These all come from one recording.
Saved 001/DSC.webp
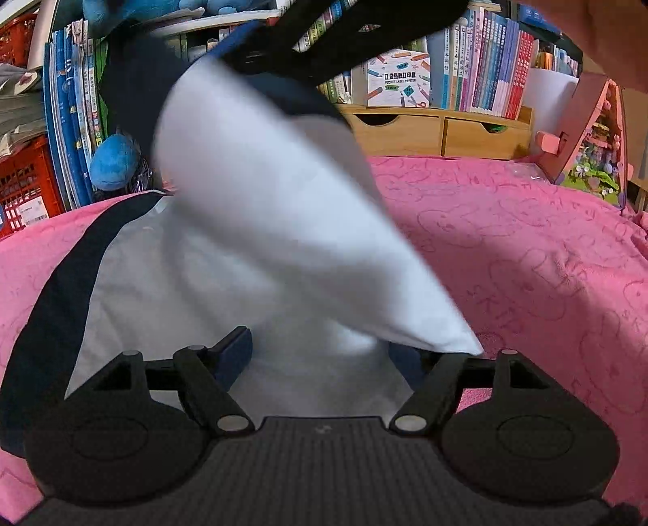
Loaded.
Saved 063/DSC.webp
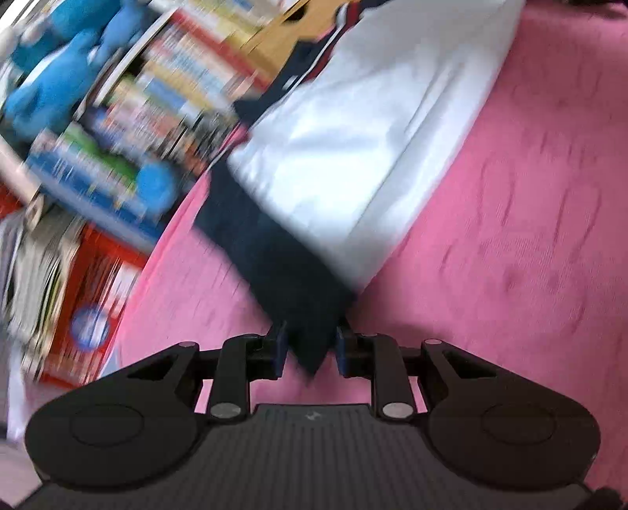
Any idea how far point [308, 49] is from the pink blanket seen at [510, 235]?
About 38.8 centimeters
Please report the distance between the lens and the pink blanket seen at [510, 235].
About 12.3 centimeters
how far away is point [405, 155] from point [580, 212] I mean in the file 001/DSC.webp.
About 29.6 centimeters
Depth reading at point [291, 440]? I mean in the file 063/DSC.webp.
About 5.1 centimeters
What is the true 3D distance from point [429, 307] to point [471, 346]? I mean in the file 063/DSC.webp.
About 3.1 centimeters
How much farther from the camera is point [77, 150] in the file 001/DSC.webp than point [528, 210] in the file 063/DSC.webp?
17.6 centimeters
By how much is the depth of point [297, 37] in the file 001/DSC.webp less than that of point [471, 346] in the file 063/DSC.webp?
3.0 centimeters
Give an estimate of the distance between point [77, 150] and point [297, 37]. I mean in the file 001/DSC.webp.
About 40.4 centimeters
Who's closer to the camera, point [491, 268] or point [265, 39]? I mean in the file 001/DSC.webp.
Point [265, 39]
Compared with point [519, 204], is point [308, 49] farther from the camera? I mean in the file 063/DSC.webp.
Yes
